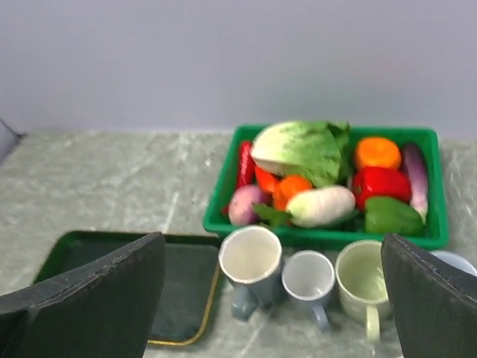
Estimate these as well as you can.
Q1. Is the mug at (250, 250) still farther away than 40 cm along the line the tool tip is pointing? Return JSON.
A1. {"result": false}

Q2. Side offset from my fingertips to the mug at (250, 250) (centimetres)? No need to be exact. Return JSON. Count right as positive.
A2. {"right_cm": -4}

